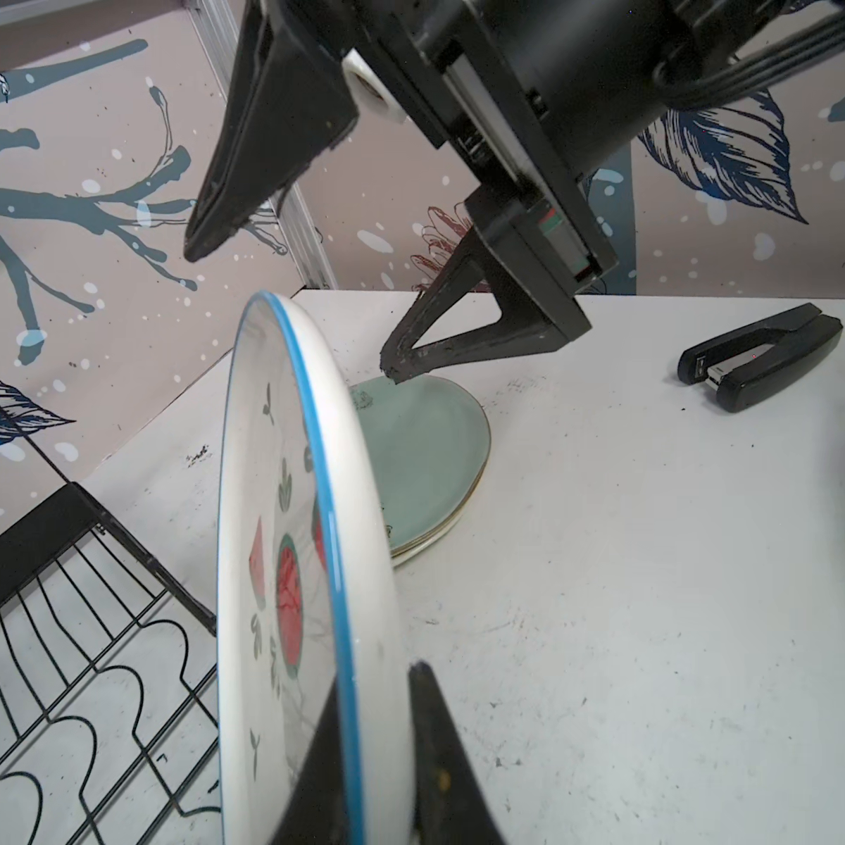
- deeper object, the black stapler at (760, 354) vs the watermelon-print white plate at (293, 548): The black stapler.
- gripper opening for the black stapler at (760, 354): 5.3 centimeters.
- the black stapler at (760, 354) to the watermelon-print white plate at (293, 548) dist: 36.1 centimeters.
